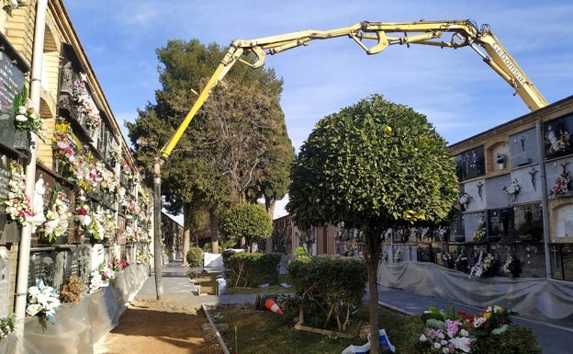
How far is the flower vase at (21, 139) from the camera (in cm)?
568.8
